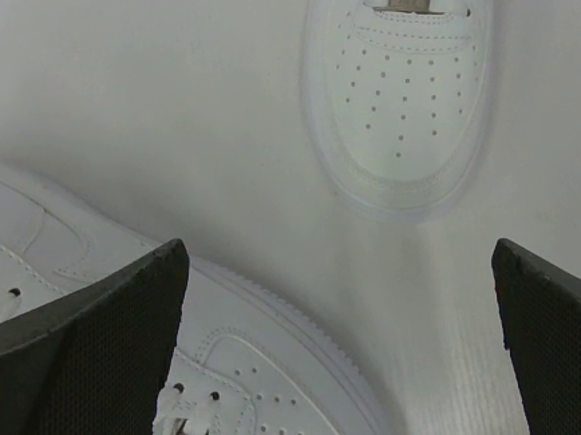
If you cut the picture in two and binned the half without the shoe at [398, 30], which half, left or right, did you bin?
left

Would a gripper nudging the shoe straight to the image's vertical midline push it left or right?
left

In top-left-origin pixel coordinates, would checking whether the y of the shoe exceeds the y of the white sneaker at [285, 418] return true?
no

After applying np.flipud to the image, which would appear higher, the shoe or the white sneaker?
the white sneaker

